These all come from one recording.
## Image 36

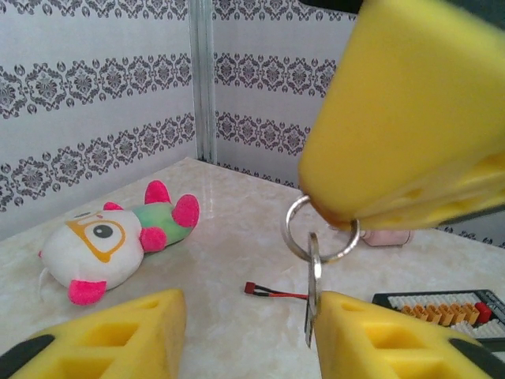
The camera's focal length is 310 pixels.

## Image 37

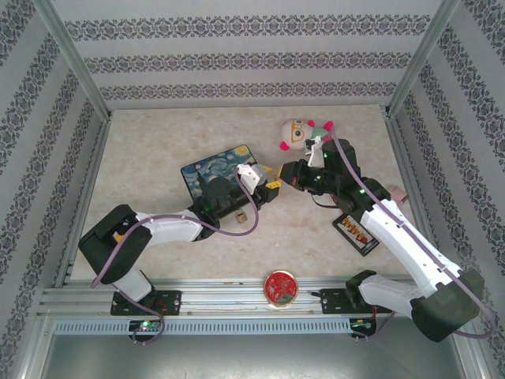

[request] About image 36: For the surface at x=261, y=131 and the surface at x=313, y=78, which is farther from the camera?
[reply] The surface at x=261, y=131.
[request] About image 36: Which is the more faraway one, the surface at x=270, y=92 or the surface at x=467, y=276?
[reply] The surface at x=270, y=92.
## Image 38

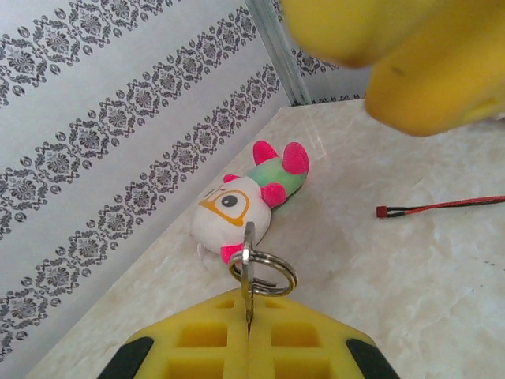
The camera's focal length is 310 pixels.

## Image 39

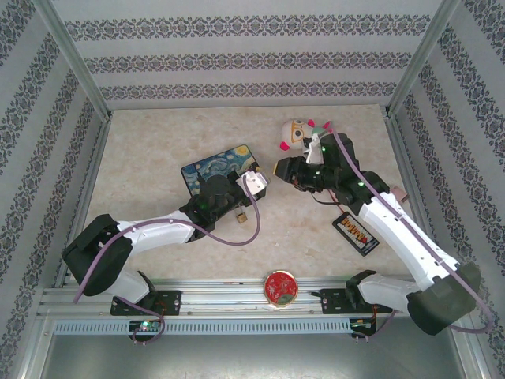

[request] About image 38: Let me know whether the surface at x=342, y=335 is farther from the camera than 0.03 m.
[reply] Yes.
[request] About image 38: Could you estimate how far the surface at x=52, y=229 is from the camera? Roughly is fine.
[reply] 0.47 m.
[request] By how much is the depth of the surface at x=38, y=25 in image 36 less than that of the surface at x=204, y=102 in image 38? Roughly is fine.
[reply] 0.18 m.
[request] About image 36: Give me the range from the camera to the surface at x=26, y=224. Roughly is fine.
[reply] 0.50 m.
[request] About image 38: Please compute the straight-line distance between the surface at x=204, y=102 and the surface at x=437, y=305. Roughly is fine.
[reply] 0.53 m.
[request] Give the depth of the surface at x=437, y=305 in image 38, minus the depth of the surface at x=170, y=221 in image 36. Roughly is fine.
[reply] -0.16 m.
